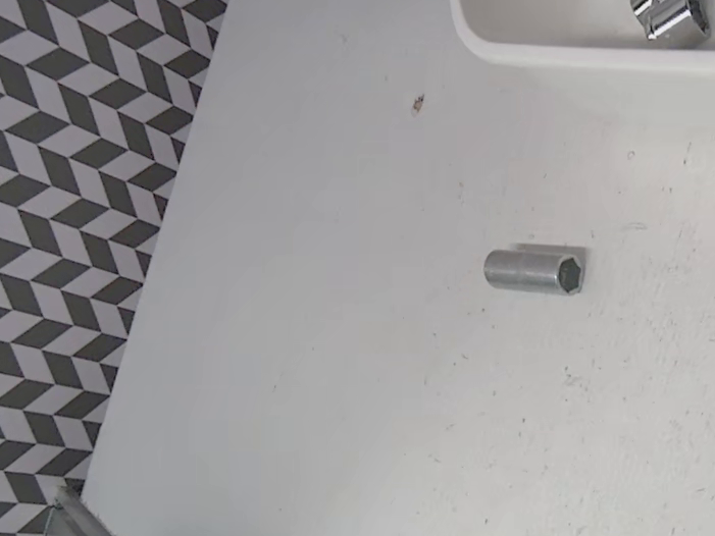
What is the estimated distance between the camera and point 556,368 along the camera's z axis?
266 millimetres

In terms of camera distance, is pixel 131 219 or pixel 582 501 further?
pixel 131 219

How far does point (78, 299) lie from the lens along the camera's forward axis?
69.6cm

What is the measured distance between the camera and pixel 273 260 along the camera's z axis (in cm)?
48.1

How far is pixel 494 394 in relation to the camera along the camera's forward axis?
29.0cm

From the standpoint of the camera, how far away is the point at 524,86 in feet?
1.08

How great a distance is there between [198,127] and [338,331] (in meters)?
0.30

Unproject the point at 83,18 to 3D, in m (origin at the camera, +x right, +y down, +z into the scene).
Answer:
(-0.192, -0.172, 0.686)

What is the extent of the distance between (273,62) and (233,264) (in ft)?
0.46

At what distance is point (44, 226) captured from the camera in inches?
26.84

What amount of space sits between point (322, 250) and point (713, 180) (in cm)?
24.8

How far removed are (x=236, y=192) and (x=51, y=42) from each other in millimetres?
211

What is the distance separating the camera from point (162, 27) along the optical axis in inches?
28.02

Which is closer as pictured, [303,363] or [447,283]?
[447,283]

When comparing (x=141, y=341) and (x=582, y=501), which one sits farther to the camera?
(x=141, y=341)

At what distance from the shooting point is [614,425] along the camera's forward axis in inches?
9.27

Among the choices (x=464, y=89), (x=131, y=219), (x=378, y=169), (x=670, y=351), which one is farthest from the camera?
(x=131, y=219)

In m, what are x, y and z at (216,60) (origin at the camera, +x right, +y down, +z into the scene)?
(-0.095, -0.146, 0.648)

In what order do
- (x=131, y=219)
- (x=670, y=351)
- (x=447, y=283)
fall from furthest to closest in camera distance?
(x=131, y=219) > (x=447, y=283) > (x=670, y=351)

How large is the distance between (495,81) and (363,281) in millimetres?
119

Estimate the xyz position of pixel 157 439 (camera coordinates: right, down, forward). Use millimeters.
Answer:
(-133, 118, 556)

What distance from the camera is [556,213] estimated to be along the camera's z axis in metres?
0.29

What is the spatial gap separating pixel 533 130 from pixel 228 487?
0.894 ft
